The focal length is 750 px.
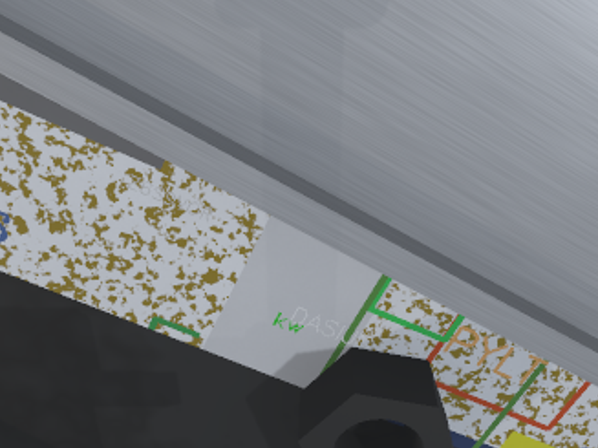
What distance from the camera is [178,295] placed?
0.17m

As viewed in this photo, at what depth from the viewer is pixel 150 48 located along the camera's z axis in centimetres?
14.1

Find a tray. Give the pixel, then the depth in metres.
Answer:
(436, 66), 0.141 metres

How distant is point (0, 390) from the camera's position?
7.23 inches

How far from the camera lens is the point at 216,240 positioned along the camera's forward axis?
162 mm

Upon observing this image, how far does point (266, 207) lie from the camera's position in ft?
0.48

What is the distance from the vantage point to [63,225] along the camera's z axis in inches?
6.36

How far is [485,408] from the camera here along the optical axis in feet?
0.60
